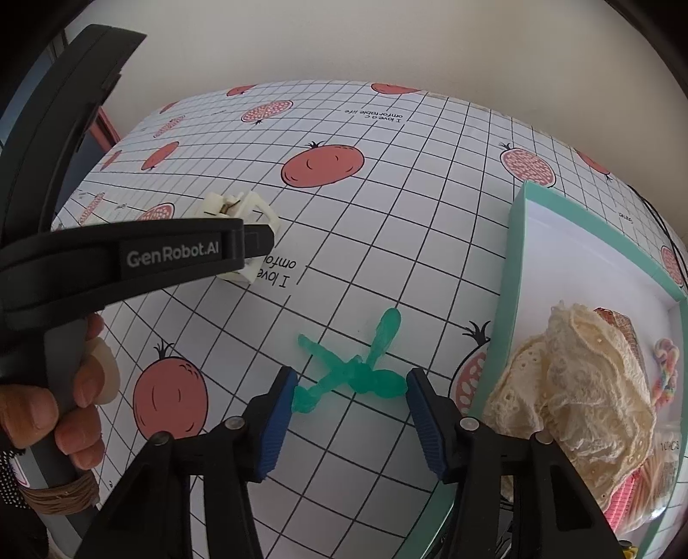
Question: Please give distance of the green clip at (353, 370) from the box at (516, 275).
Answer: 9.5 cm.

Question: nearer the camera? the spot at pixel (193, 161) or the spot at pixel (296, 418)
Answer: The spot at pixel (296, 418).

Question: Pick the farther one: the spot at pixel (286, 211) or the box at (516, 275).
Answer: The spot at pixel (286, 211).

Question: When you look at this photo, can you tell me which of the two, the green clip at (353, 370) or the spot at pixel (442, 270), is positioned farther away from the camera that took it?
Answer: The spot at pixel (442, 270).

